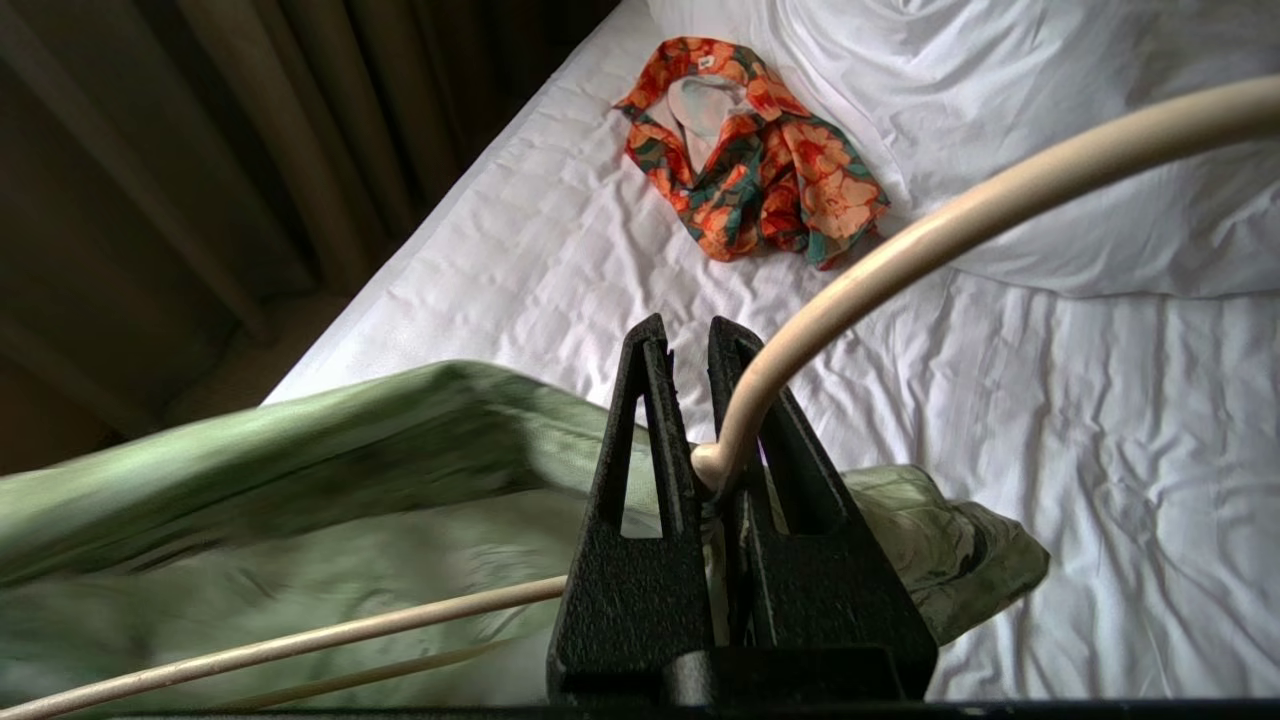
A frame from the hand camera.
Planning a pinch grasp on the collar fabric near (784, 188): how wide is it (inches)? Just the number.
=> 8.6
